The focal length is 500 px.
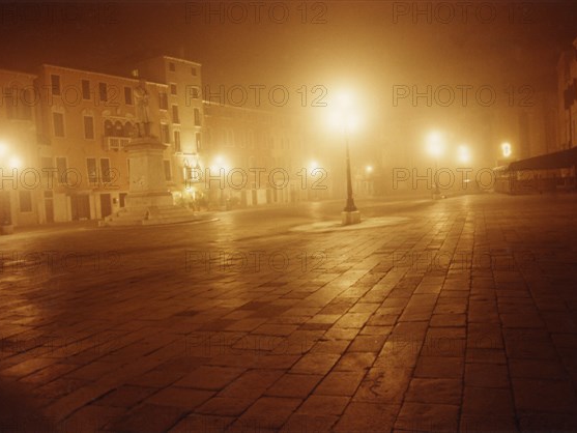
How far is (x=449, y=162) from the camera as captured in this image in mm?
60997

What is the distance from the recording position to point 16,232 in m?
26.9

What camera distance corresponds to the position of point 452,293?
5.92m

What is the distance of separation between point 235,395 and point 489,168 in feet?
193

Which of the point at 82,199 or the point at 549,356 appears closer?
the point at 549,356

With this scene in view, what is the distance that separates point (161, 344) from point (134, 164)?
22.5 meters

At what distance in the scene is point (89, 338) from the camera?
4838mm

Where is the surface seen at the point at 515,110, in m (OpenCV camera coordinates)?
(23.77, -11.12, 52.98)

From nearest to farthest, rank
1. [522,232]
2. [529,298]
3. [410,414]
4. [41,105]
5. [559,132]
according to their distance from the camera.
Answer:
1. [410,414]
2. [529,298]
3. [522,232]
4. [41,105]
5. [559,132]

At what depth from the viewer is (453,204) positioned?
28.6 meters

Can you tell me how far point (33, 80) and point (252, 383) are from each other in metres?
39.5

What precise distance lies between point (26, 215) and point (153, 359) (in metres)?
36.2

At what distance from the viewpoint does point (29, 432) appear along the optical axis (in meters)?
2.90

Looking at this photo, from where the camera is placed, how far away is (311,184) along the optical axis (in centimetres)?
6907

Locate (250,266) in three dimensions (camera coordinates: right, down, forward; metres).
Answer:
(-0.69, 0.90, 9.08)

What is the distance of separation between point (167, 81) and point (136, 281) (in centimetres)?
4260

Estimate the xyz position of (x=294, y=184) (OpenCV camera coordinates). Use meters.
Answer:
(0.81, -4.10, 65.50)

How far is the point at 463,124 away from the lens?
2352 inches

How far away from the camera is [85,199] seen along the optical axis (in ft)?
130

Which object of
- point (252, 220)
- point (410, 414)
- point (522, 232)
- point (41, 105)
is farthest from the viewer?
point (41, 105)

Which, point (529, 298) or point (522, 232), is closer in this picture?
point (529, 298)

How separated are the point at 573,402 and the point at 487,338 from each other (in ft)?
4.10

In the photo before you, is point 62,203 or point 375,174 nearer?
point 62,203
